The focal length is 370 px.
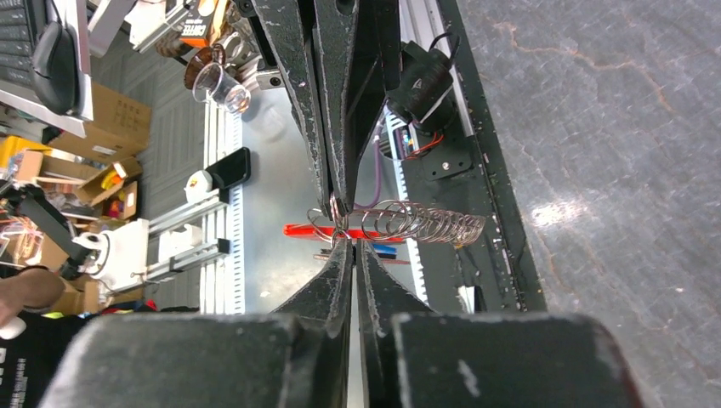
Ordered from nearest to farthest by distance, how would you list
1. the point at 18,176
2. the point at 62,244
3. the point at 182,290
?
the point at 62,244 < the point at 182,290 < the point at 18,176

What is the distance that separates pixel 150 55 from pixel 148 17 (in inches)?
87.58

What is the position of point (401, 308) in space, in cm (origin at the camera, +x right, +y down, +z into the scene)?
(1.0, 2.3, 8.2)

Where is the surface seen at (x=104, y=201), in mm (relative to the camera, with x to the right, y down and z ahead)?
(-1804, -21, 2570)

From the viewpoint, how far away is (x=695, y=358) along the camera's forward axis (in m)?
0.350

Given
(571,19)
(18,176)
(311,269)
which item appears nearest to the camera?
(571,19)

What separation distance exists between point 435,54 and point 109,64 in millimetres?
4052

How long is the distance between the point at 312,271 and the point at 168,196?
6.701 ft

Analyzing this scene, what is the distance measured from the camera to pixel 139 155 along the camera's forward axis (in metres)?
2.667

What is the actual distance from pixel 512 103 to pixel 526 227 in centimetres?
17.6

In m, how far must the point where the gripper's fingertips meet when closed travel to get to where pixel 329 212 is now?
0.018

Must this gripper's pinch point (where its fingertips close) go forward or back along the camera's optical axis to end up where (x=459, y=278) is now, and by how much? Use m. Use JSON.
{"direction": "forward", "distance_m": 0.333}

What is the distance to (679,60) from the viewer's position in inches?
16.38

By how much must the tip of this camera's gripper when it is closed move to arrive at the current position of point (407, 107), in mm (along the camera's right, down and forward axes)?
(60, -134, 288)

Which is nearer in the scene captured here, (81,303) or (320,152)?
(320,152)

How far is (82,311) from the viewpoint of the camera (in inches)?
84.91

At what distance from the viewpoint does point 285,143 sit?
0.724 metres

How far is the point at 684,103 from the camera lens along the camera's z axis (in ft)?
1.326

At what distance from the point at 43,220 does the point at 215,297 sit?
1.300ft

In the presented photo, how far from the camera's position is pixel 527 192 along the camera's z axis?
0.468 m

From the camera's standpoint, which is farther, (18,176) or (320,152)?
(18,176)

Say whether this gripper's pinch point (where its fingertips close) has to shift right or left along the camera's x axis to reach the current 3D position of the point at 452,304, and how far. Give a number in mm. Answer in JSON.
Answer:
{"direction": "right", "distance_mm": 125}

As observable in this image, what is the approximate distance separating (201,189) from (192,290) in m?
1.345

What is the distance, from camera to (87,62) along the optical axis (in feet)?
1.352

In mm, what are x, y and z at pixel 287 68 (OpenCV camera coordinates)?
(-28, -53, 142)

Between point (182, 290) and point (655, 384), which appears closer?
point (655, 384)

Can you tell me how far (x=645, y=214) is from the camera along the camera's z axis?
397mm
